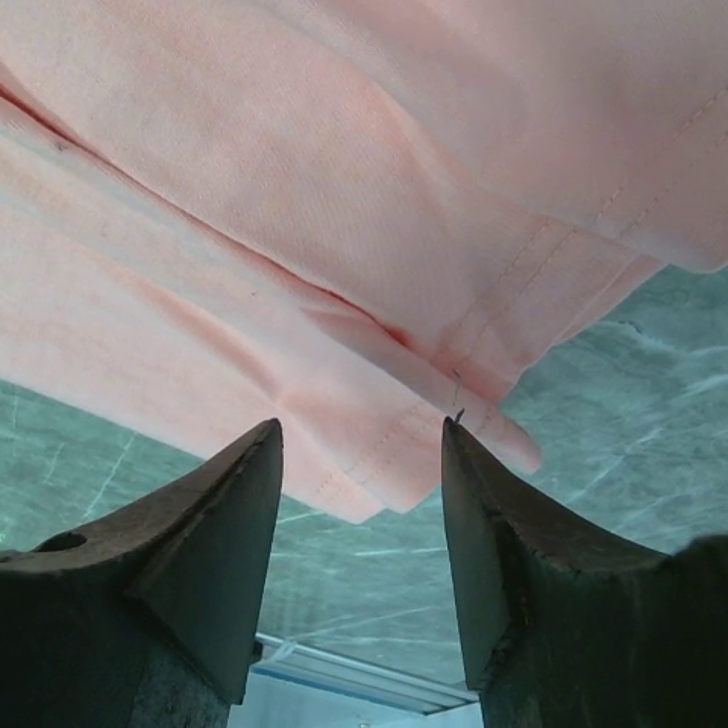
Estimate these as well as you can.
the pink cloth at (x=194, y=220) depth = 143mm
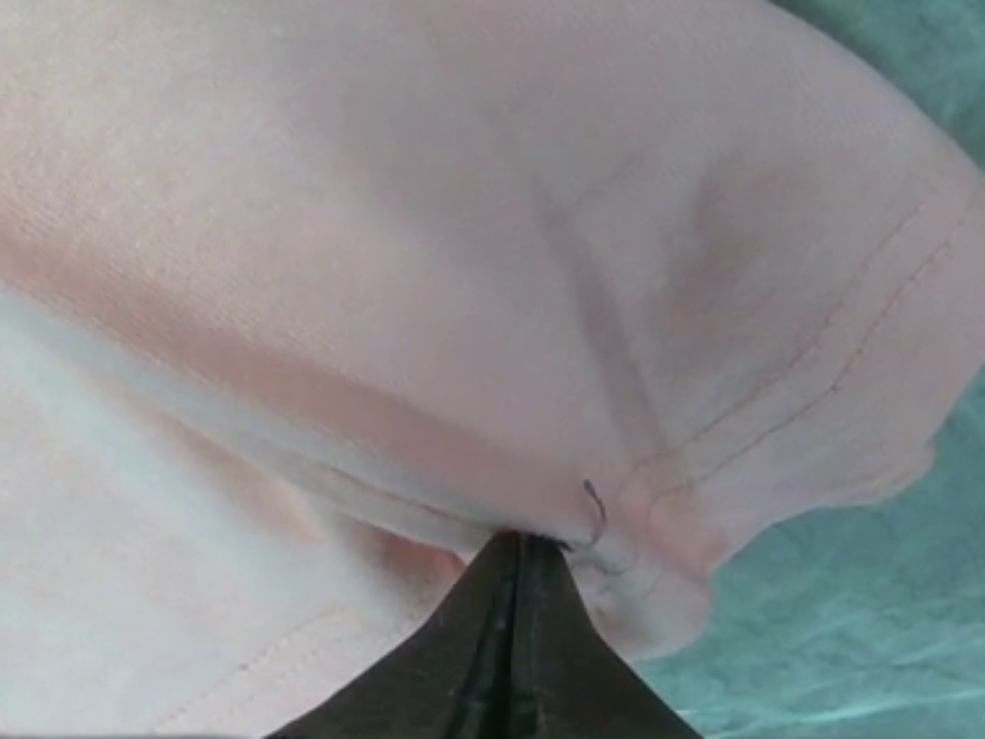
the pink cloth at (x=237, y=208) depth = 103mm
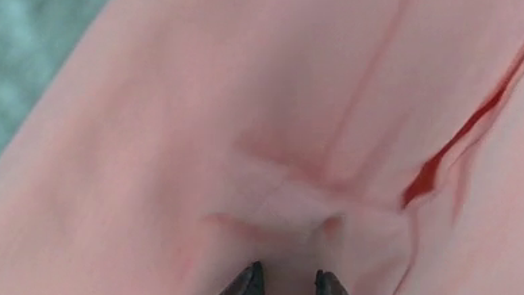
the pink cloth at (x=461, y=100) depth = 164mm
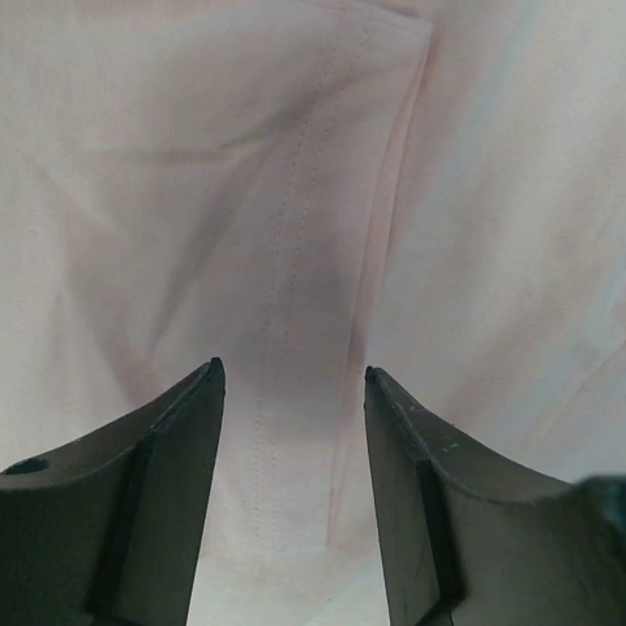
the pink cloth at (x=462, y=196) depth = 156mm
